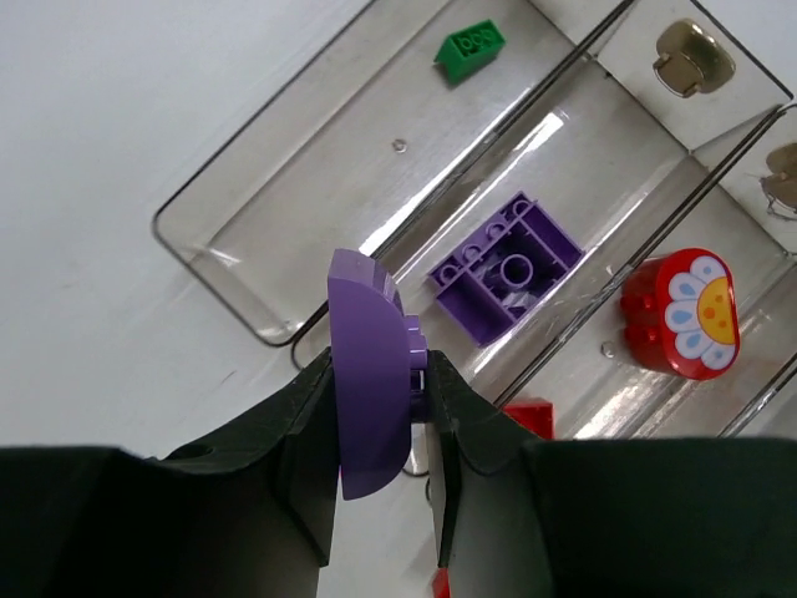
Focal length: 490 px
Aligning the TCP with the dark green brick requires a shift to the right.
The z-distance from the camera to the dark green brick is 0.248 m.
